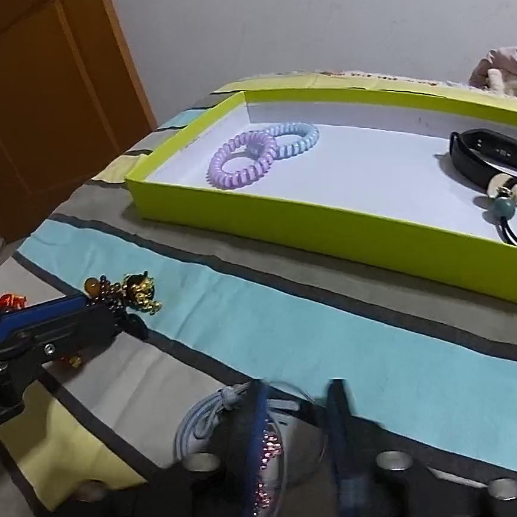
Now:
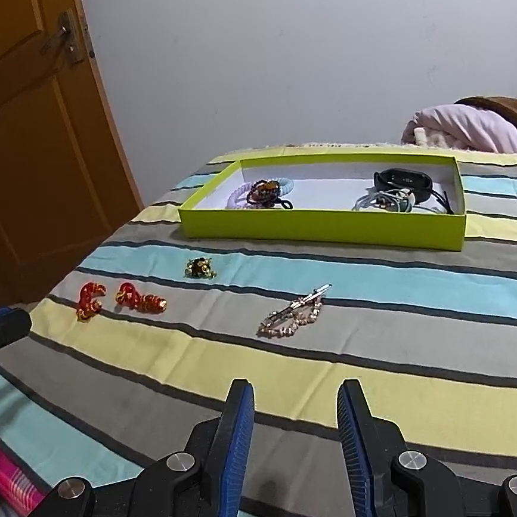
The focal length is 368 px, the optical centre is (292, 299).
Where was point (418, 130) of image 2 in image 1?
[493, 72]
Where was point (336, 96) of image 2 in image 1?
[391, 21]
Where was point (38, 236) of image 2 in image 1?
[47, 167]
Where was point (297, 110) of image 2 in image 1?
[344, 33]
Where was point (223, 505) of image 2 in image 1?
on the gripper
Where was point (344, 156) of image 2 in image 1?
[404, 97]
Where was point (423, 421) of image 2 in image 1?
out of view
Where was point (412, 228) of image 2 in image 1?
out of view
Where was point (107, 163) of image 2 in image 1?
[118, 88]
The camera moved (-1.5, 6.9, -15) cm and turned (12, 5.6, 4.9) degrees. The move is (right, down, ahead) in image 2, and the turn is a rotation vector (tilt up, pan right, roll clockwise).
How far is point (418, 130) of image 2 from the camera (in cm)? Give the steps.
Match in image 1: (493, 72)
Lens distortion: too large to triangulate
Depth ~ 73.7 cm
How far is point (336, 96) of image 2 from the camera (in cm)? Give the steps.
Match in image 1: (391, 21)
Lens distortion: too large to triangulate
Depth ~ 125.4 cm
